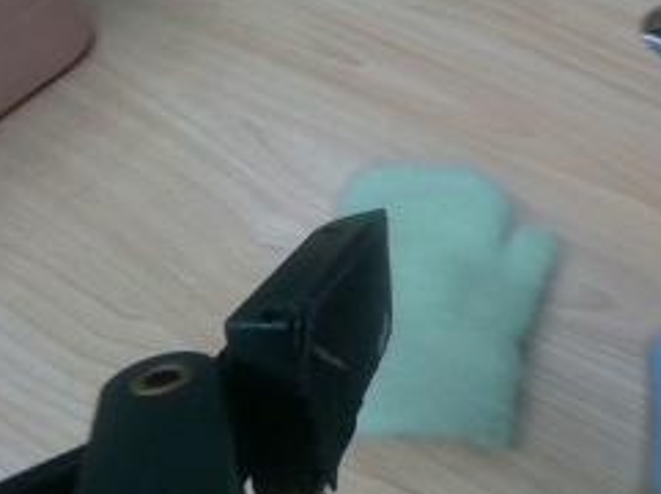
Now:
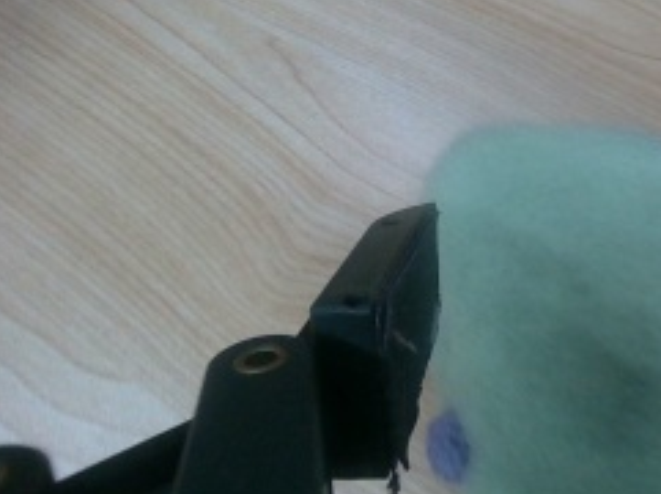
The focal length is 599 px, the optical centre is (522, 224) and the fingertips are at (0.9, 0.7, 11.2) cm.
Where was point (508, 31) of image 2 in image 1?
[396, 115]
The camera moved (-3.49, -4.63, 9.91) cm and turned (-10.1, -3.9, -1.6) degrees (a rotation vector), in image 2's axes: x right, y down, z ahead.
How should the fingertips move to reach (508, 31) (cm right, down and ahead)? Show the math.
Match in image 1: (396, 115)
Lens distortion: small
Without the rotation = (396, 115) rotated by (10.1, 3.9, 1.6) degrees = (438, 0)
Disparity in x = 438 - 508 = -70 px
Pixels from centre = 438 - 522 = -84 px
Depth = (focal length × move right - pixels from centre × move ahead) / disparity = (599 × (-3.49) - (-84) × 9.91) / (-70) = (-2090.51 - (-832.44)) / (-70) = -1258.07 / (-70) = 18.0 cm
Right of the camera = (x - centre x) × depth / focal length = (508 - 522) × 18.0 / 599 = -0.4 cm
Down from the camera = (y - centre y) × depth / focal length = (31 - 224) × 18.0 / 599 = -5.8 cm
Offset = (right, down, depth) - fingertips = (-0.4, -5.8, 18.0) - (0.9, 0.7, 11.2) = (-1.3, -6.5, 6.8) cm
Between the fingers? no
